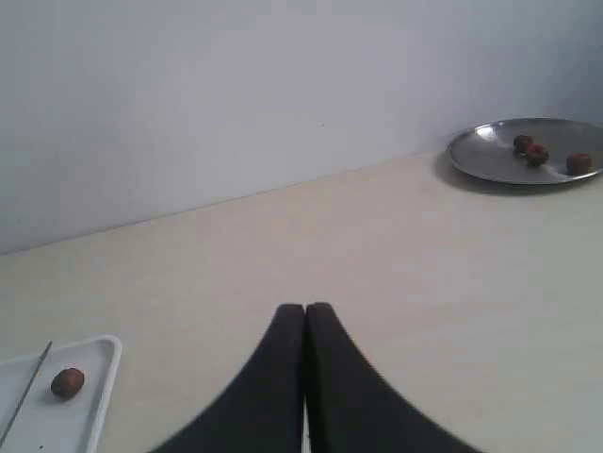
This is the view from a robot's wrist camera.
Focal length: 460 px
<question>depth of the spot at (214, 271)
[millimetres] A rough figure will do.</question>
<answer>515mm.</answer>
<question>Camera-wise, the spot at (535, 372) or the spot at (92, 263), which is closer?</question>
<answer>The spot at (535, 372).</answer>
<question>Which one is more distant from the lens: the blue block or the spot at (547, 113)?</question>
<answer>I can't find the blue block in this picture.</answer>
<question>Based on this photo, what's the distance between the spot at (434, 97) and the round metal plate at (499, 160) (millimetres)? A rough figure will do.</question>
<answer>133mm.</answer>
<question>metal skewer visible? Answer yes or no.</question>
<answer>Yes.</answer>
